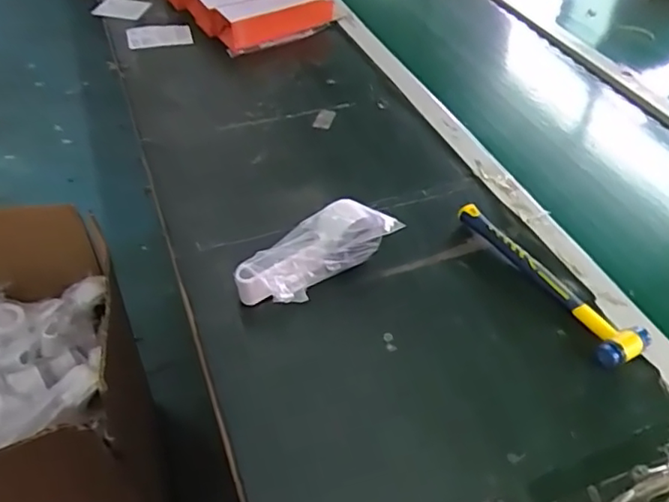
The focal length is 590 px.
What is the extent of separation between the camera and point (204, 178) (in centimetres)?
78.2

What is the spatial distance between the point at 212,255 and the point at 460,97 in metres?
0.648

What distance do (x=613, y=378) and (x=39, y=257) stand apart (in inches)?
34.84

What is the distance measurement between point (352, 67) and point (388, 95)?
0.306 feet

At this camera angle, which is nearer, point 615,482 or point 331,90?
point 615,482

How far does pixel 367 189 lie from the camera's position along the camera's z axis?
2.562ft

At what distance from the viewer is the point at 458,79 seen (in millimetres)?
1141

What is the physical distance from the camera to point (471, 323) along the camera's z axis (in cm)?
61.0

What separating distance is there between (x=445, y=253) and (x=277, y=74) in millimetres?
472

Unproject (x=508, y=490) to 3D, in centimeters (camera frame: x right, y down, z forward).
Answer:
(14.5, 19.9, 49.2)

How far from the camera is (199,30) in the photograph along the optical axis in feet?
3.457

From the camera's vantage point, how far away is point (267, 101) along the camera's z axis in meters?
0.895

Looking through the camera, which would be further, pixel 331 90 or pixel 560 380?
pixel 331 90

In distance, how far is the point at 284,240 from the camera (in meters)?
0.628

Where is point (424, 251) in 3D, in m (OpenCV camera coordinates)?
(0.106, 0.001, 0.689)

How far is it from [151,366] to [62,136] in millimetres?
1063

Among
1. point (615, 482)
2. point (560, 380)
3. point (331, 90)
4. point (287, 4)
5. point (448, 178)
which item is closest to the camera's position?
point (615, 482)

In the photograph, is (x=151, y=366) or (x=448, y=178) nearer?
(x=448, y=178)

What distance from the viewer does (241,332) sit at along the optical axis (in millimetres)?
616

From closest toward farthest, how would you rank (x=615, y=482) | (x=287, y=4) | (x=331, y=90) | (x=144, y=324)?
1. (x=615, y=482)
2. (x=331, y=90)
3. (x=287, y=4)
4. (x=144, y=324)

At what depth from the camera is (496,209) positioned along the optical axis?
0.737 metres

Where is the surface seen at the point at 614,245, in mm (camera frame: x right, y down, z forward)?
(382, -7, 806)

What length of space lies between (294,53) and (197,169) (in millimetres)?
370
